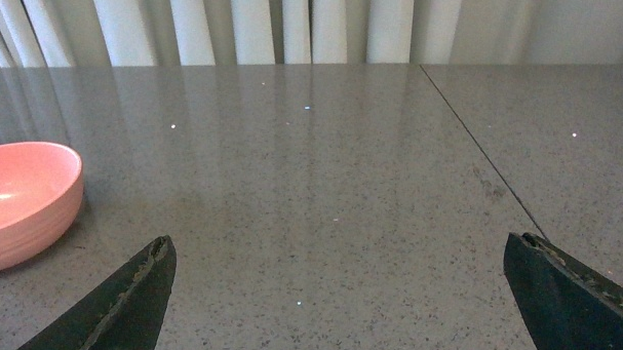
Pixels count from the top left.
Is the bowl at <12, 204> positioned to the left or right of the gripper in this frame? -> left
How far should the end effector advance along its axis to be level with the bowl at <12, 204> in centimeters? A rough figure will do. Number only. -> 22
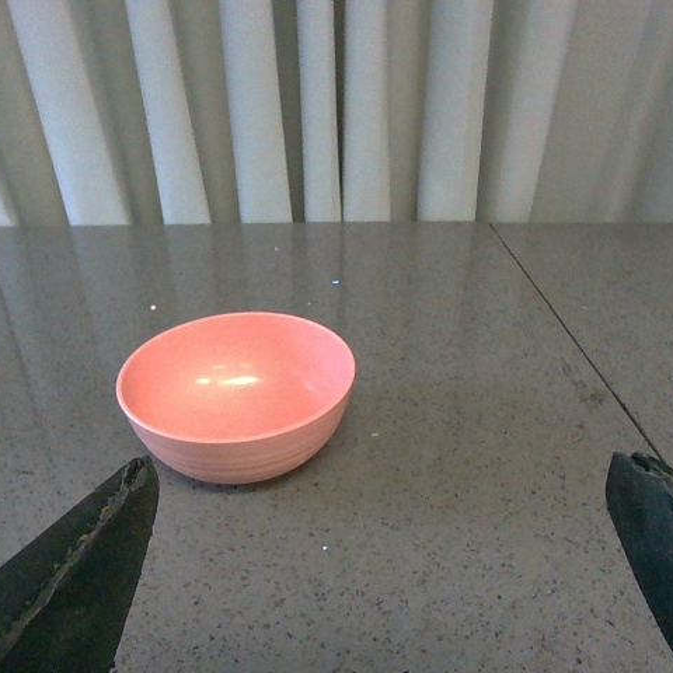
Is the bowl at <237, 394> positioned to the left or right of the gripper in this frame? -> left
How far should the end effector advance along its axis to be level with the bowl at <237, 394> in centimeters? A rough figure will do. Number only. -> 24
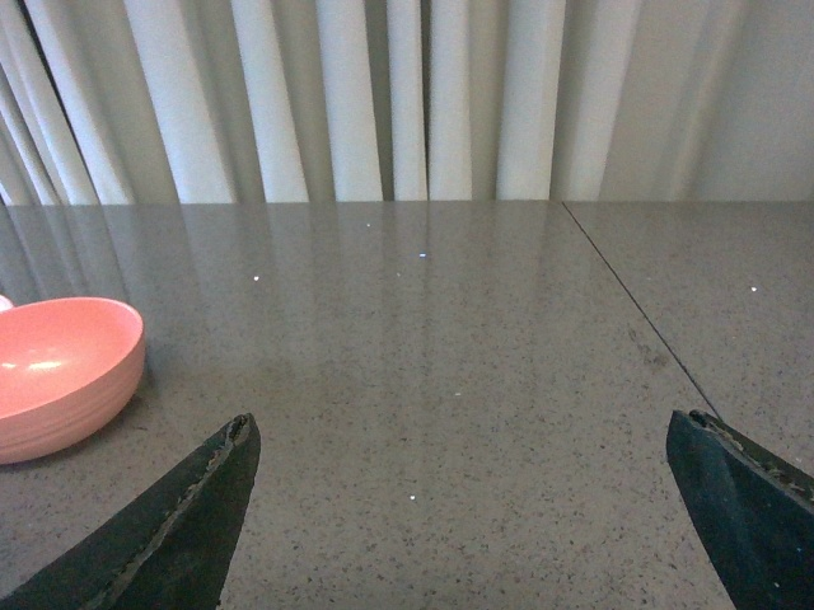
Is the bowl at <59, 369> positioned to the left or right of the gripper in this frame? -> left
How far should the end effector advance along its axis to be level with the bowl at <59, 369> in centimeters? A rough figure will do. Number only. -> 22
